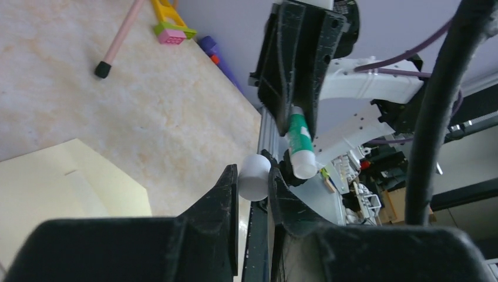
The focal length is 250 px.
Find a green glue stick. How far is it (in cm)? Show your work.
Location: (303, 161)
Edge pixels: (289, 144), (311, 140)
Apparent size = √((311 - 289)² + (144 - 140)²) = 22 px
True size ≈ 1.8 cm
Distance = focal length × true size / apparent size = 250 × 1.8 / 22 = 20.5 cm
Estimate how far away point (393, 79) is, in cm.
40.4
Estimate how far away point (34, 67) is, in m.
0.341
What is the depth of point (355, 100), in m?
0.869
